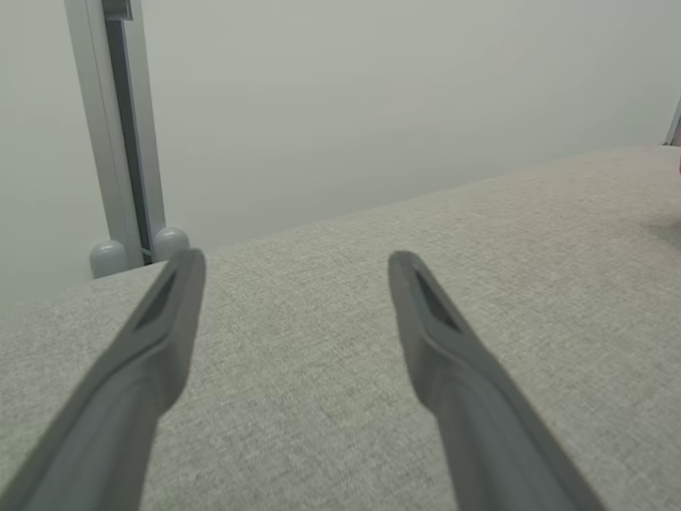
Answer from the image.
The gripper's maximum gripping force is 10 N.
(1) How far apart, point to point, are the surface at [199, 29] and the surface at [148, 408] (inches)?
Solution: Measured point to point, the surface at [199, 29] and the surface at [148, 408] are 19.2 in apart.
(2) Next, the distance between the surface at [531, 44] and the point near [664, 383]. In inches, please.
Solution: In the real scene, the surface at [531, 44] and the point near [664, 383] are separated by 26.1 in, point to point.
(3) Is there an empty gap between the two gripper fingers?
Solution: Yes, there is.
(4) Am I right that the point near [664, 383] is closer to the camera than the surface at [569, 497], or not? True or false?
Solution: False.
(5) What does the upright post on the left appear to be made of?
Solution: It appears to be made of metal.
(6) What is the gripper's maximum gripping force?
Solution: 10 N
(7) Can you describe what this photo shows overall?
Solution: Two grey gripper fingers reach in from the bottom over a broad, speckled light grey surface. Behind it is a plain pale wall or panel, with a metal upright on the left. A small bit of something pink or red peeks in at the right edge.
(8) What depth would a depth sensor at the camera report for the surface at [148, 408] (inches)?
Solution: The z-distance from the camera to the surface at [148, 408] is 2.8 in.
